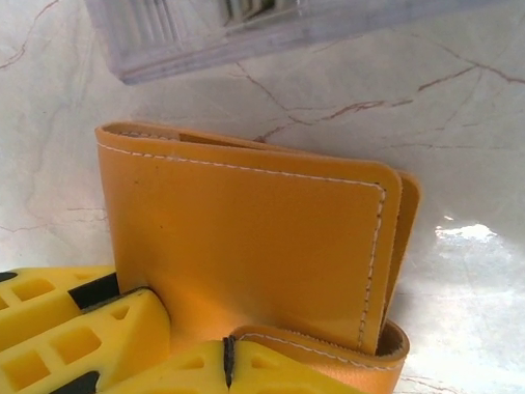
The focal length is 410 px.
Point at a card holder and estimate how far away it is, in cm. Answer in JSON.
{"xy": [248, 242], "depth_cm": 9.1}
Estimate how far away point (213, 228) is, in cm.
9.4
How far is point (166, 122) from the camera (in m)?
0.106
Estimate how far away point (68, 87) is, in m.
0.114
